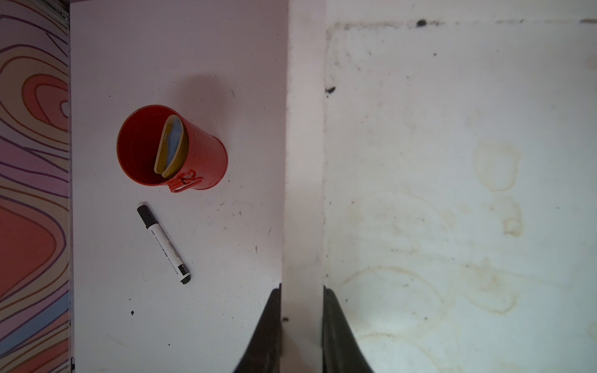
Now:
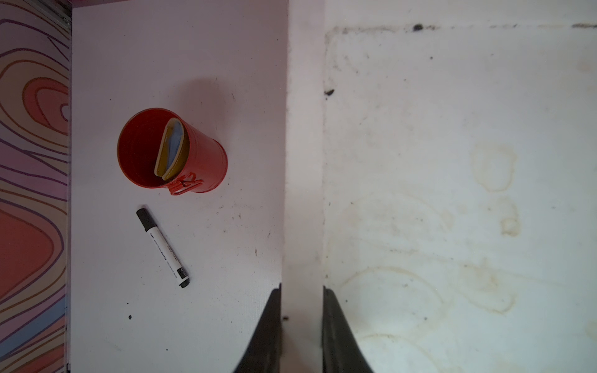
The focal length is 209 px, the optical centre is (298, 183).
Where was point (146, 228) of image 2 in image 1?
[147, 225]
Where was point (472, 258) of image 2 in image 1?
[472, 258]
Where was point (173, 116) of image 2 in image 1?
[172, 113]
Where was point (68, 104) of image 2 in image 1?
[68, 101]
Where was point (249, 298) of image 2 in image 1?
[249, 294]
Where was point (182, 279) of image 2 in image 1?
[183, 275]
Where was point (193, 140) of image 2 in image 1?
[193, 137]
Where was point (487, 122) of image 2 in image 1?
[490, 120]
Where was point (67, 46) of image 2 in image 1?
[66, 42]
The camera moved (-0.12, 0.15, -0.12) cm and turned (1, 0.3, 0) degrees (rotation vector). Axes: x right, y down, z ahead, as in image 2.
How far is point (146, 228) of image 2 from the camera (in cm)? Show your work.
Match in image 1: (147, 225)
Lens distortion: small
Corrected for the turn = (147, 225) rotated by (-1, -0.3, 0) degrees = (145, 229)
Parallax in x = 145 − 146 = -1 px, too small to triangulate
Estimated depth ≈ 35.7 cm
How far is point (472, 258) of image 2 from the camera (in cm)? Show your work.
Match in image 1: (472, 258)
Lens distortion: small
Corrected for the turn = (472, 258) rotated by (-1, -0.3, 0) degrees = (471, 262)
Parallax in y = 262 − 258 = 4 px, too small to triangulate
Estimated depth ≈ 10.1 cm
